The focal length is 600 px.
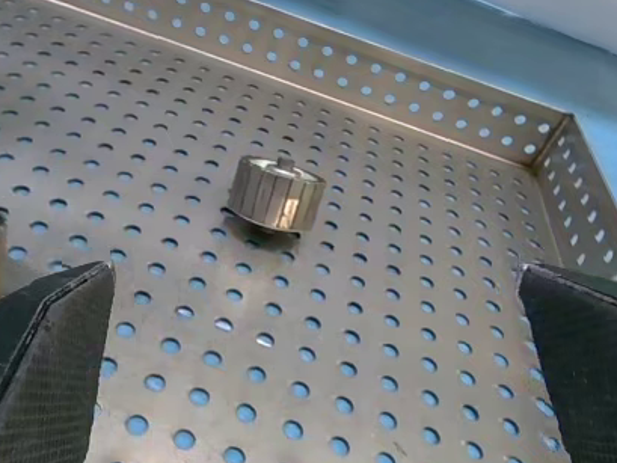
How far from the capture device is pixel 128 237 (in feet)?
0.69

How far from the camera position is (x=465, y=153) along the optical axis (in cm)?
36.4

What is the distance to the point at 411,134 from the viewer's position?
0.36 metres

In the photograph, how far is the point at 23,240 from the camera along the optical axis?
19.2 cm

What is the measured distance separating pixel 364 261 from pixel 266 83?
148 millimetres

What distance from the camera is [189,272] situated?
0.21 metres

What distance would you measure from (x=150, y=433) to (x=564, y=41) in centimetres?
61.1

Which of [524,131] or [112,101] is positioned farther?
[524,131]

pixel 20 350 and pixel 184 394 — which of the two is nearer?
pixel 20 350

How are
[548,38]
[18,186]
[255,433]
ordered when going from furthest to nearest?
[548,38] → [18,186] → [255,433]

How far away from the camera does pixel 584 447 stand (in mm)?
87

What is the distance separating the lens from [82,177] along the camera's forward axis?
0.23 meters

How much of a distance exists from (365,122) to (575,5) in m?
0.40

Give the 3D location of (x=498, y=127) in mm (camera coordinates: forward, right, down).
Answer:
(372, 116, -64)

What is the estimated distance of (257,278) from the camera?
220 mm

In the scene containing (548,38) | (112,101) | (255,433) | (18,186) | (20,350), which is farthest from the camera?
(548,38)

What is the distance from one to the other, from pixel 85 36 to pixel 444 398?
264mm

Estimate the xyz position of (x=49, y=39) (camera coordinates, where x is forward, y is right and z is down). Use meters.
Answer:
(0.301, -0.139, -0.103)

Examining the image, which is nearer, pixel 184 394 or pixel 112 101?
pixel 184 394

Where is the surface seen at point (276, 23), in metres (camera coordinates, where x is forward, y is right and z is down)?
(0.345, -0.019, -0.122)

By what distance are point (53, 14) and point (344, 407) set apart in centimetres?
27.8

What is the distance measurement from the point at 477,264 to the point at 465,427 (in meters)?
0.09

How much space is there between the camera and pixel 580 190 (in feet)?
1.08
